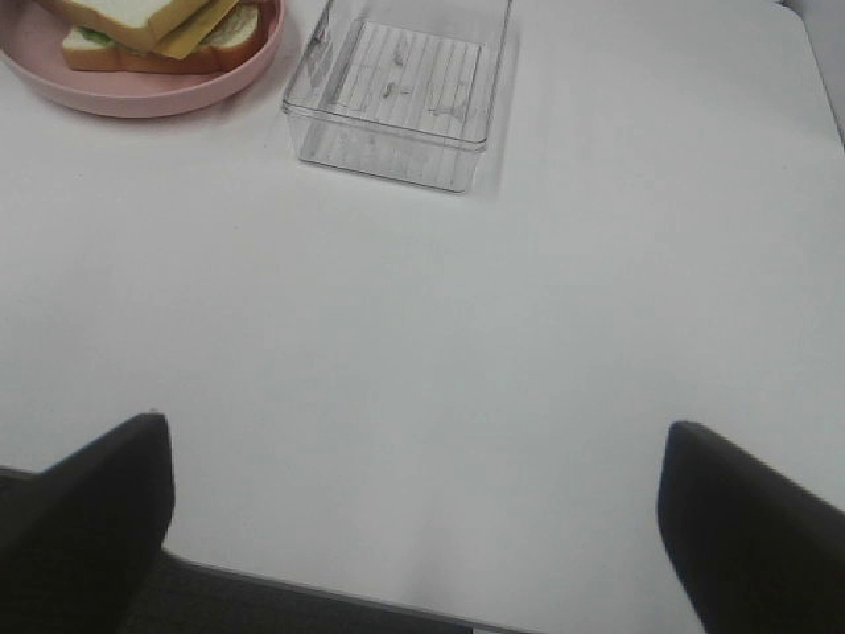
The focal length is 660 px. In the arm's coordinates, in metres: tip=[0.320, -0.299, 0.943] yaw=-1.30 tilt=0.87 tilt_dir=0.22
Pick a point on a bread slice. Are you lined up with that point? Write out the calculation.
Bread slice: at (233, 42)
Going straight down, the gripper lands at: (387, 582)
Gap right in the picture ≈ -0.115 m
Gap up in the picture ≈ 0.356 m
Picture right, in the arm's axes = (cos(yaw), sin(yaw)) = (cos(-1.30), sin(-1.30)) = (0.267, -0.964)
Picture up, in the arm's axes = (-sin(yaw), cos(yaw)) = (0.964, 0.267)
Move = gap right × picture right + gap up × picture up = -0.115 × (0.267, -0.964) + 0.356 × (0.964, 0.267) = (0.312, 0.206) m
New position = tip + move = (0.320, -0.299) + (0.312, 0.206) = (0.632, -0.093) m
Distance to move = √(0.312² + 0.206²) = 0.374 m
Lined up (within 0.02 m)? 0.374 ≥ 0.02, so no
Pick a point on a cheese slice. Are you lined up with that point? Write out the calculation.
Cheese slice: at (177, 45)
Going straight down, the gripper lands at: (387, 582)
Gap right in the picture ≈ -0.150 m
Gap up in the picture ≈ 0.343 m
Picture right, in the arm's axes = (cos(yaw), sin(yaw)) = (cos(-1.30), sin(-1.30)) = (0.267, -0.964)
Picture up, in the arm's axes = (-sin(yaw), cos(yaw)) = (0.964, 0.267)
Move = gap right × picture right + gap up × picture up = -0.150 × (0.267, -0.964) + 0.343 × (0.964, 0.267) = (0.291, 0.236) m
New position = tip + move = (0.320, -0.299) + (0.291, 0.236) = (0.611, -0.063) m
Distance to move = √(0.291² + 0.236²) = 0.375 m
Lined up (within 0.02 m)? 0.375 ≥ 0.02, so no
